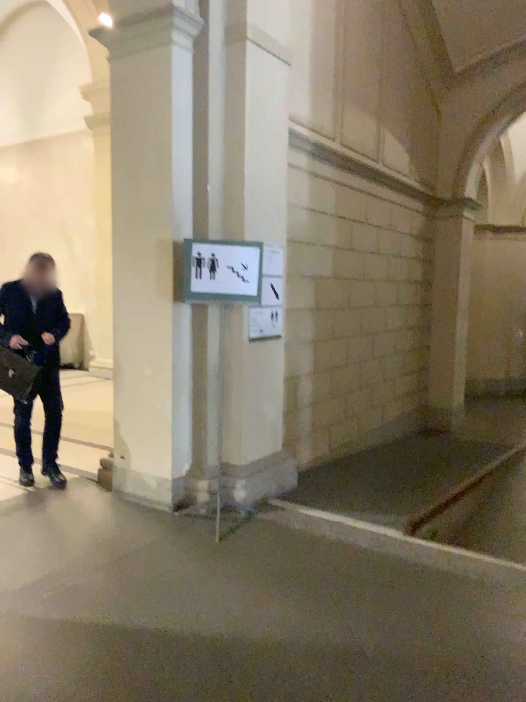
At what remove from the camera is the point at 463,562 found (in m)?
3.25

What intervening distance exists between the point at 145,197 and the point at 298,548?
243cm

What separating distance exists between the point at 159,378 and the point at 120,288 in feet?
2.25

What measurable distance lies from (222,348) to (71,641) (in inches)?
78.7

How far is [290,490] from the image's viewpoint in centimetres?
440

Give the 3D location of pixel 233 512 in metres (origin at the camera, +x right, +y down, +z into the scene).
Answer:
(-0.21, 1.09, 3.88)

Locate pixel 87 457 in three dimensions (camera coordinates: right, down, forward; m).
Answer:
(-1.50, 0.93, 4.95)

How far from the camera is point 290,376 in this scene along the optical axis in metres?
4.86

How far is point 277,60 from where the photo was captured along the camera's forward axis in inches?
162

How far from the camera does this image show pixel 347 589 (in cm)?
297

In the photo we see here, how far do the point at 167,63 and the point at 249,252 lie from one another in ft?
4.43

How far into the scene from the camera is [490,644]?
8.23 feet

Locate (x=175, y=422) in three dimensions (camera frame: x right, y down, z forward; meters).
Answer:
(-0.60, 0.50, 3.97)

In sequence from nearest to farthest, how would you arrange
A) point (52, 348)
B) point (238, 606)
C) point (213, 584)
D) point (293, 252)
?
point (238, 606), point (213, 584), point (52, 348), point (293, 252)

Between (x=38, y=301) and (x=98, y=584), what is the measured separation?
2.14 m

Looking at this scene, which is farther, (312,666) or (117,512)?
(117,512)

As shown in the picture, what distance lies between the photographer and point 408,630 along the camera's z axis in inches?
103

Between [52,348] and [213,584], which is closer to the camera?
[213,584]

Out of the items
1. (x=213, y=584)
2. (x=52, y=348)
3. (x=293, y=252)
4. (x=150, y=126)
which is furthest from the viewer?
(x=293, y=252)

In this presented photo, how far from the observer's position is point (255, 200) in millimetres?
4039

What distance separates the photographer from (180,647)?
2471 millimetres

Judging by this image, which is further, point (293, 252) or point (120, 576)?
point (293, 252)

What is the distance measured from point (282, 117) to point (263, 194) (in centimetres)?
59
